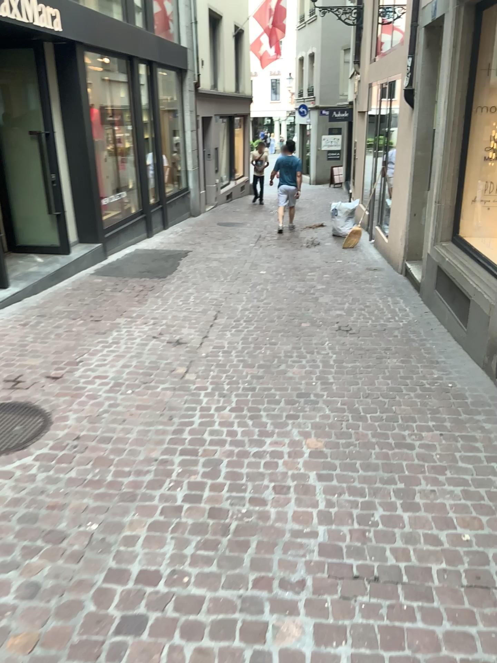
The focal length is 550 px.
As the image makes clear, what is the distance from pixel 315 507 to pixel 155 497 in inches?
29.3

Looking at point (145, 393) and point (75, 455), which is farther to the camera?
point (145, 393)

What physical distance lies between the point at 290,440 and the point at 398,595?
1.18m

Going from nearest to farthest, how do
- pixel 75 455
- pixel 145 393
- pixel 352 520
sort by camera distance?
pixel 352 520, pixel 75 455, pixel 145 393

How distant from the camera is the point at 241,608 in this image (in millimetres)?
1945

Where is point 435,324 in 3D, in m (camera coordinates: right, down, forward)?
(1.65, 0.00, 4.89)

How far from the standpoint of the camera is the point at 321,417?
333 cm

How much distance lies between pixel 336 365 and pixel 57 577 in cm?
252

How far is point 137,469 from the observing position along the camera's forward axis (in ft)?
9.30

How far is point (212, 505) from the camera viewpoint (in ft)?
8.28

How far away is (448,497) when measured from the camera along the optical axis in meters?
2.53

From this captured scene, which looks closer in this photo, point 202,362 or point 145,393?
point 145,393

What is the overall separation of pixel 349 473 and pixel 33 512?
4.88 feet

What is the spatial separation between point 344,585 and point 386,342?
2.73 m

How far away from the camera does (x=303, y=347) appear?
14.8 feet

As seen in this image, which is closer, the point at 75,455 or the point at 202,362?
the point at 75,455

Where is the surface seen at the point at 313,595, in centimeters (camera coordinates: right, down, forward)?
(24, 98, 200)

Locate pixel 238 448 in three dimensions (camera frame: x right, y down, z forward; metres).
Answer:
(-0.05, 0.67, 3.02)

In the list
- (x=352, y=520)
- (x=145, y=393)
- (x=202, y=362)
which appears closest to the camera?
(x=352, y=520)

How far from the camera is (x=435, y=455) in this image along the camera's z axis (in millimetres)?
2855

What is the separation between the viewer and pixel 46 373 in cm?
402

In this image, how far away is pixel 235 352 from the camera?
446 cm

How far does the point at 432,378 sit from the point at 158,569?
7.81ft
